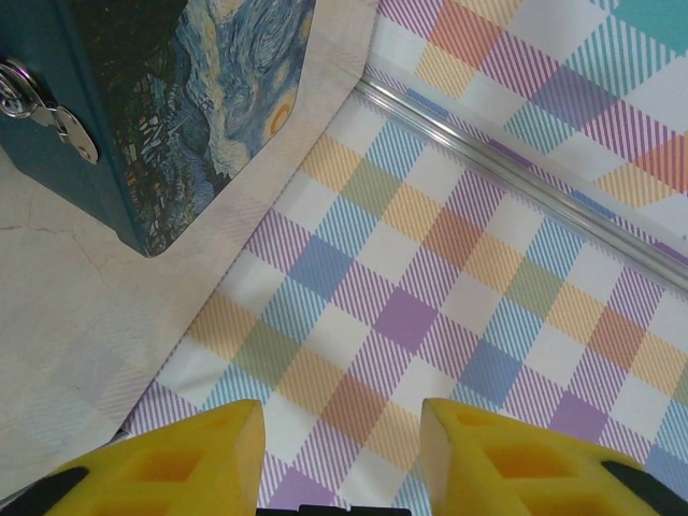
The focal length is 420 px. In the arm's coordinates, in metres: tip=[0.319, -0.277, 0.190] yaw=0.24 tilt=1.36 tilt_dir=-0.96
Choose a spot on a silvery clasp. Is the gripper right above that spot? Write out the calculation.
Silvery clasp: pixel (48, 113)
Going straight down, the gripper lands: left of the picture
Error right in the picture ~ 0.023 m
Error up in the picture ~ -0.037 m
Picture right, in the arm's axes = (cos(yaw), sin(yaw)) = (cos(0.24), sin(0.24)) = (0.971, 0.238)
Picture up, in the arm's axes = (-sin(yaw), cos(yaw)) = (-0.238, 0.971)
Move = error right * picture right + error up * picture up = 0.023 * (0.971, 0.238) + (-0.037) * (-0.238, 0.971) = (0.031, -0.030) m
Target = tip + move = (0.319, -0.277) + (0.031, -0.030) = (0.350, -0.307) m
Distance to move = sqrt(0.031**2 + (-0.030)**2) = 0.043 m
Lined up (within 0.02 m)? 0.043 >= 0.02, so no
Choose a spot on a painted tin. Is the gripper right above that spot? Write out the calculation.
Painted tin: pixel (215, 108)
Going straight down, the gripper lands: left of the picture
Error right in the picture ~ 0.056 m
Error up in the picture ~ -0.081 m
Picture right, in the arm's axes = (cos(yaw), sin(yaw)) = (cos(0.24), sin(0.24)) = (0.971, 0.238)
Picture up, in the arm's axes = (-sin(yaw), cos(yaw)) = (-0.238, 0.971)
Move = error right * picture right + error up * picture up = 0.056 * (0.971, 0.238) + (-0.081) * (-0.238, 0.971) = (0.074, -0.065) m
Target = tip + move = (0.319, -0.277) + (0.074, -0.065) = (0.393, -0.342) m
Distance to move = sqrt(0.074**2 + (-0.065)**2) = 0.098 m
Lined up (within 0.02 m)? 0.098 >= 0.02, so no
